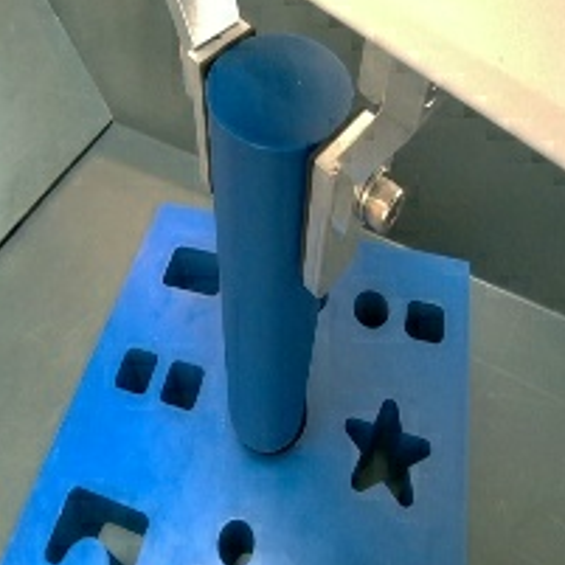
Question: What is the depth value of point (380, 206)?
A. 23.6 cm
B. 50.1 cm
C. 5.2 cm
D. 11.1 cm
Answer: D

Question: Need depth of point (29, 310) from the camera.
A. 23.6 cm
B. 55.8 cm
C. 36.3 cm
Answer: C

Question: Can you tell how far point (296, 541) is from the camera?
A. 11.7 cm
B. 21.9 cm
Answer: B

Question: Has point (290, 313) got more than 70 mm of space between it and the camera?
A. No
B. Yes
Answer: B

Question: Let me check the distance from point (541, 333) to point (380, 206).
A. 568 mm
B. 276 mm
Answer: B

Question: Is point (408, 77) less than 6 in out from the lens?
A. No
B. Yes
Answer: B

